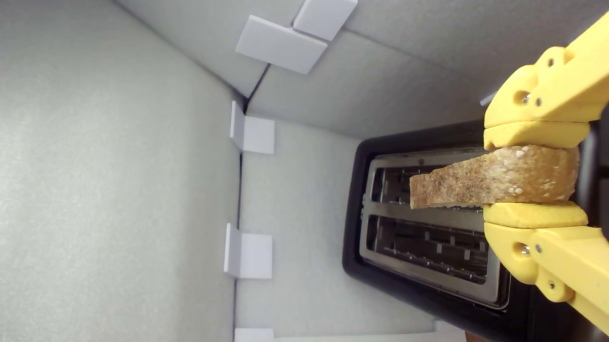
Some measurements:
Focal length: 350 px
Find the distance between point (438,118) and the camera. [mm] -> 734 mm
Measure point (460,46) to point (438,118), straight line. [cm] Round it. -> 20 cm
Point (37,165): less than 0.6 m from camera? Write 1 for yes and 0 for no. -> 1
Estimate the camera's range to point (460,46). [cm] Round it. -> 56 cm
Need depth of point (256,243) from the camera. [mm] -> 596 mm
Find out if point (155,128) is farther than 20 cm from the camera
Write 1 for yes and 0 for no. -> 1
